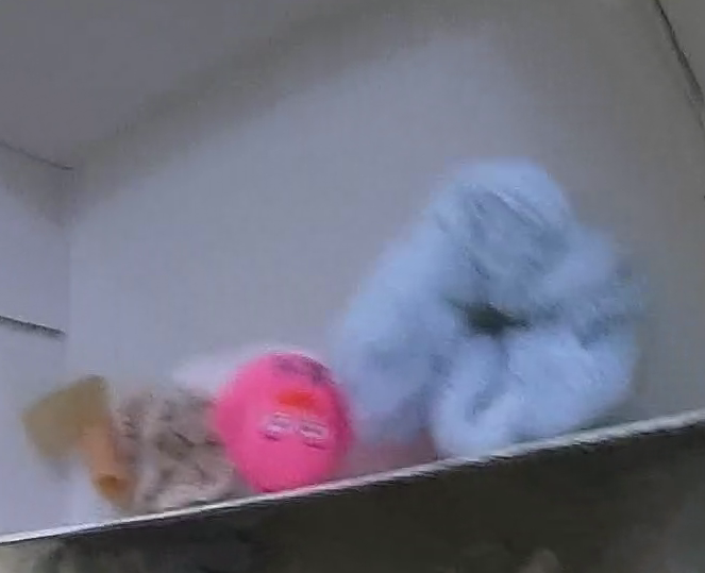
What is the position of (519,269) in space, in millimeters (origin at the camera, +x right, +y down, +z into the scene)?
(45, -5, 174)

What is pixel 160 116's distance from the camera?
0.343 metres

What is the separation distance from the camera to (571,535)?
0.580 feet

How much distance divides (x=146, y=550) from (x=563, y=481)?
0.581 ft

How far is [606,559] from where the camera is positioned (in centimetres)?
16.7

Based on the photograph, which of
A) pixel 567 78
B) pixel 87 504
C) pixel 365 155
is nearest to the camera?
pixel 567 78

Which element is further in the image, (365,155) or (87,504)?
(87,504)

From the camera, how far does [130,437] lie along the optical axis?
27.3 cm

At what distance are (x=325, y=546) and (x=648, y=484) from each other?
11.1 cm

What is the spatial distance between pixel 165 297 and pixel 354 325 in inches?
5.68

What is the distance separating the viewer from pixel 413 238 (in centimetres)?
19.2

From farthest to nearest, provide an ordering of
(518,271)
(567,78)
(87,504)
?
(87,504) > (567,78) > (518,271)

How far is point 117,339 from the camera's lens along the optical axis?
31.3 centimetres

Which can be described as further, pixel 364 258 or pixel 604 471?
pixel 364 258

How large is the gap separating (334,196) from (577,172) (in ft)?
0.320

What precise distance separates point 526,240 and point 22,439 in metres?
0.258

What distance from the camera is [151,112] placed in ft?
1.135

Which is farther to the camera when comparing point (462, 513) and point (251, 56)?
point (251, 56)

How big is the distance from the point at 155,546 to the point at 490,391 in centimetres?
16.4

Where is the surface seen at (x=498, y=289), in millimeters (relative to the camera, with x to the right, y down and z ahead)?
(40, 0, 178)

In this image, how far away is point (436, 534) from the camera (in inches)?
7.78

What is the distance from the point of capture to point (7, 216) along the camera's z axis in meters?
0.327

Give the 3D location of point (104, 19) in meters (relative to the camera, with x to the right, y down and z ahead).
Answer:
(-0.116, -0.130, 0.275)
